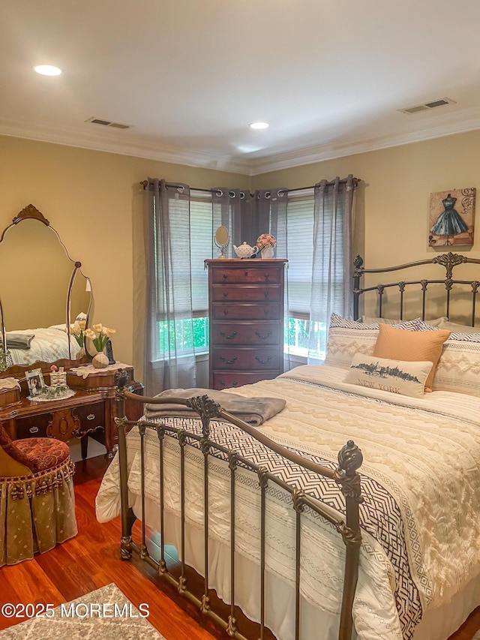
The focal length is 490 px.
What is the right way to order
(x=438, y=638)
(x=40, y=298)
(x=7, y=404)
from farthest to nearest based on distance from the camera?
(x=40, y=298) > (x=7, y=404) > (x=438, y=638)

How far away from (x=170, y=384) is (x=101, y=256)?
1.33 meters

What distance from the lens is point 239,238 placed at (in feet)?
16.5

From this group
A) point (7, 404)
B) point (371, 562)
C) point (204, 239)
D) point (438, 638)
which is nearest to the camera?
point (371, 562)

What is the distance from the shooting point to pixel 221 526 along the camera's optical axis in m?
1.98

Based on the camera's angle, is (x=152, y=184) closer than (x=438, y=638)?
No

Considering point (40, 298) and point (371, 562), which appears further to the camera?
point (40, 298)

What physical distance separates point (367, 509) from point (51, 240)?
321 centimetres

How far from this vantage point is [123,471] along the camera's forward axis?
247 centimetres

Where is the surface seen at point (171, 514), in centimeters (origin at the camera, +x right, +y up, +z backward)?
(-32, -91, -230)

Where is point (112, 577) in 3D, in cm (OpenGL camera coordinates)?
(-62, -126, -241)

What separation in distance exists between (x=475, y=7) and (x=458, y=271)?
1.94 meters

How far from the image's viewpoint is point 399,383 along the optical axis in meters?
2.85

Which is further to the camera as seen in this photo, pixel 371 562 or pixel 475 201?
pixel 475 201

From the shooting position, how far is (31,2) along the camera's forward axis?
198 cm

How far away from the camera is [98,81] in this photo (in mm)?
2832

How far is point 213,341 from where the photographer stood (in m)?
4.42

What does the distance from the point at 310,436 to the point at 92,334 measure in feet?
7.37

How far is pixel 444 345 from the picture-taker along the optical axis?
9.90ft

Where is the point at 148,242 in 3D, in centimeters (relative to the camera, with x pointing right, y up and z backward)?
(-82, 69, -439)

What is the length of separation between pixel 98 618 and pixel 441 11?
297 centimetres

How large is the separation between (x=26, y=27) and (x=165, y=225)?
2.30m

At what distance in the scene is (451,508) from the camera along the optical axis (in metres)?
1.88
